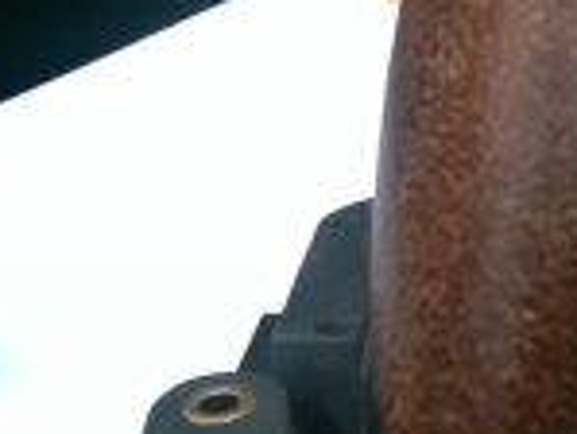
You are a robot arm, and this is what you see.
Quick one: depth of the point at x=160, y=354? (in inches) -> Close to 15.6 in.
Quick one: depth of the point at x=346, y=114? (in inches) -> Close to 19.6 in.
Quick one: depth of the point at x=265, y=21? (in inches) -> Close to 23.4 in.
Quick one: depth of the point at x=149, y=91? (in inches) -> Close to 21.9 in.
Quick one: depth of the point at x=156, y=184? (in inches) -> Close to 19.2 in.
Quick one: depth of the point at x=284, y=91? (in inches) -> Close to 20.8 in.
